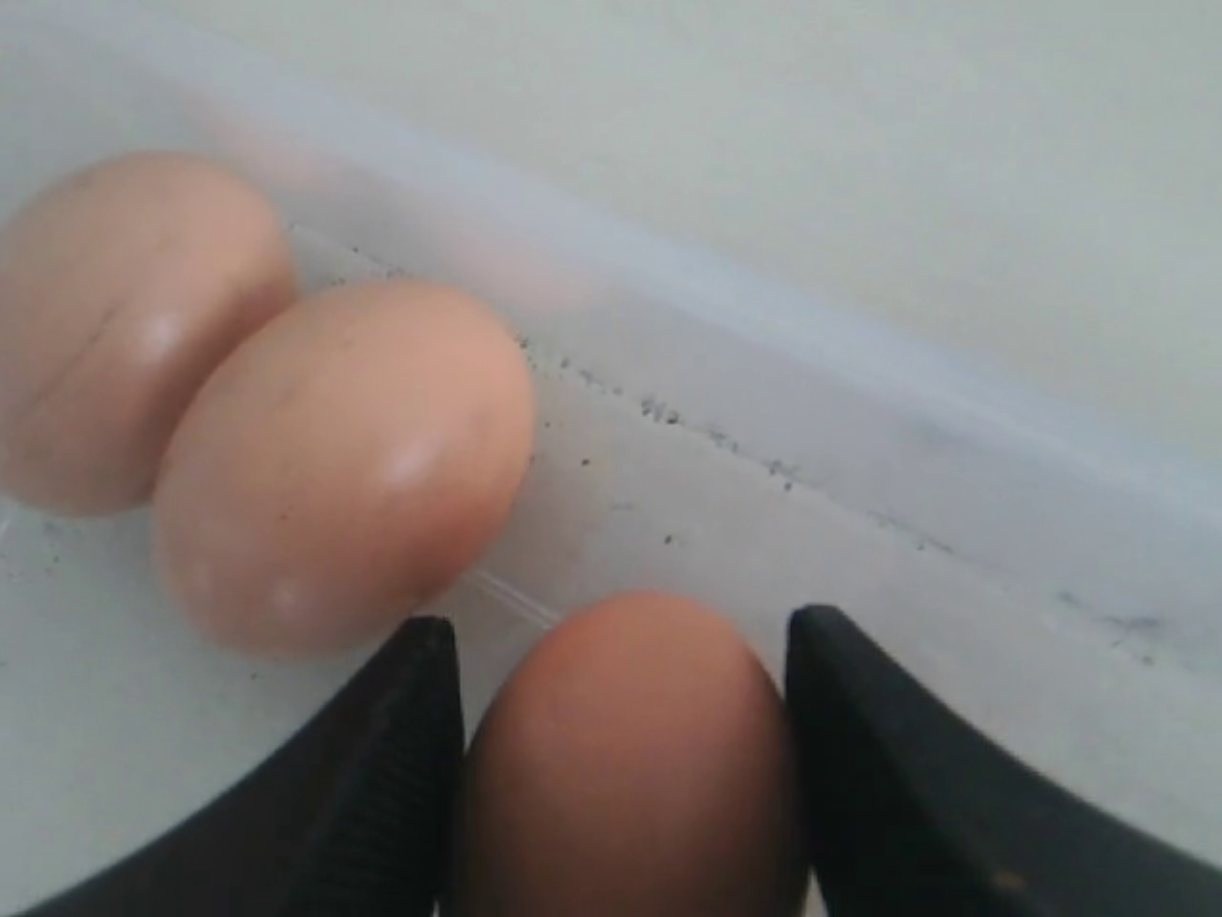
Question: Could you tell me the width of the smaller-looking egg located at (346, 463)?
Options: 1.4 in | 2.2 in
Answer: 2.2 in

